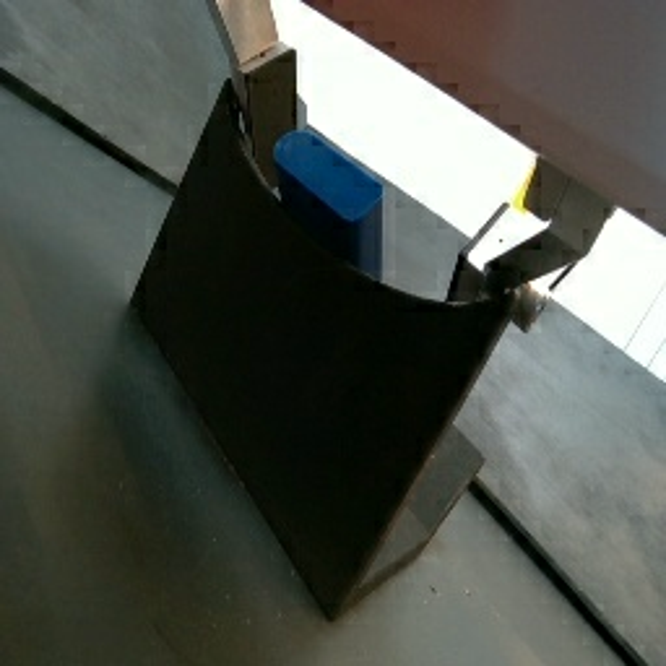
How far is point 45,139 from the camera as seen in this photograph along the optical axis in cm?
24.9

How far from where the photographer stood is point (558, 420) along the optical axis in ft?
1.080

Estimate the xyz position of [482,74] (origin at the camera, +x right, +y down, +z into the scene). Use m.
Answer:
(0.027, -0.034, 0.070)

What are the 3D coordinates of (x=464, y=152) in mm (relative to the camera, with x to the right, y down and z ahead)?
(195, -193, 568)

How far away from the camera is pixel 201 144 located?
0.495 feet

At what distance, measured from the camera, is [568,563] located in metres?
0.269

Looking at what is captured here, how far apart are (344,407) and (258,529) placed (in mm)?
34

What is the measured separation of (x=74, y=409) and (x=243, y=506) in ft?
0.153

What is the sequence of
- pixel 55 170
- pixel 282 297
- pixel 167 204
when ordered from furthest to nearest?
pixel 167 204
pixel 55 170
pixel 282 297

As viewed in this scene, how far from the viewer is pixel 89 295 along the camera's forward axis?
0.468ft

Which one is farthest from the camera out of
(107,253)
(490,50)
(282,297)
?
(107,253)

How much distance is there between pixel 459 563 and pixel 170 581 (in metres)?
0.144

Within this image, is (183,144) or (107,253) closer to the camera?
(107,253)

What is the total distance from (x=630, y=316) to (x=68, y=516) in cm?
55.4

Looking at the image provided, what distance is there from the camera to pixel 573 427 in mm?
326

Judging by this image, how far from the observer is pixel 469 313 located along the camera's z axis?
9.6 centimetres

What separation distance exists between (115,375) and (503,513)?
10.57 inches

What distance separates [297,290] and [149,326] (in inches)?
2.63

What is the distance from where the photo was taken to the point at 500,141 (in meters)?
0.548

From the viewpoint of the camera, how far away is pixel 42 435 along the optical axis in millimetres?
85

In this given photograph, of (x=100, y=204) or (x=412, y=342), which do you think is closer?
(x=412, y=342)

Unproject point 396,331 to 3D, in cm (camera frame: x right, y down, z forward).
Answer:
(1.8, -0.1, 10.4)

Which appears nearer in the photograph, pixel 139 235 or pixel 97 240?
pixel 97 240
